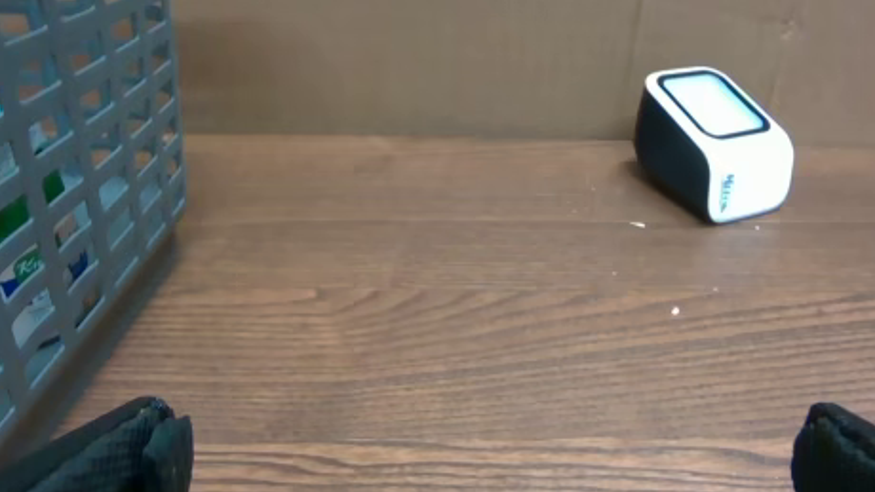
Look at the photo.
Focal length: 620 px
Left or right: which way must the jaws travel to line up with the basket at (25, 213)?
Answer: Looks like left.
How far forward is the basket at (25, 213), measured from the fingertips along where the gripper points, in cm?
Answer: 15.5 centimeters from the fingertips.
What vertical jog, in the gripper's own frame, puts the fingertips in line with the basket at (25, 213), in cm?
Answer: It's 3.8 centimeters down.
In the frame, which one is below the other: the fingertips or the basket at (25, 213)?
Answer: The fingertips appear below the basket at (25, 213) in the frame.
